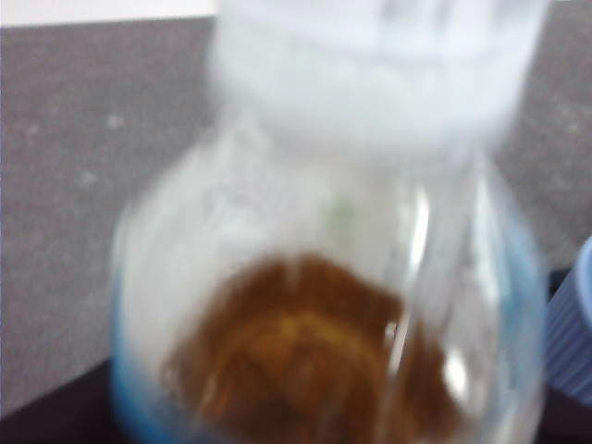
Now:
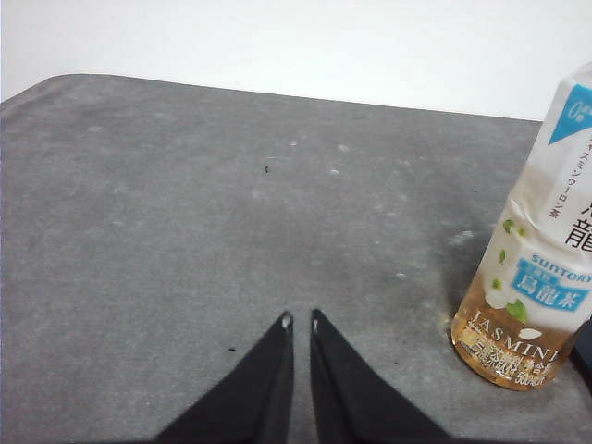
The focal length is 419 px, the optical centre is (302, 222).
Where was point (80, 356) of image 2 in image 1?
out of view
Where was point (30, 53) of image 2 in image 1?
out of view
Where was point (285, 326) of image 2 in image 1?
on the gripper
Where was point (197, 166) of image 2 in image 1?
out of view
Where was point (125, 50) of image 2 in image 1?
out of view
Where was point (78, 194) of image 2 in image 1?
out of view
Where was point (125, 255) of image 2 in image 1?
out of view
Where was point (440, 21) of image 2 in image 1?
out of view
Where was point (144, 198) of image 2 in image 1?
out of view
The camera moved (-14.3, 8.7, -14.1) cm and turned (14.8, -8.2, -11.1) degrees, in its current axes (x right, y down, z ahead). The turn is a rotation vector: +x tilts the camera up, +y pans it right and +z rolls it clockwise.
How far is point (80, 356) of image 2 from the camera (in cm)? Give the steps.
In image 1: out of view, so can't triangulate
Depth ≈ 24.1 cm
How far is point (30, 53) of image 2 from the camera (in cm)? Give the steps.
In image 1: out of view, so can't triangulate
Depth ≈ 65.0 cm
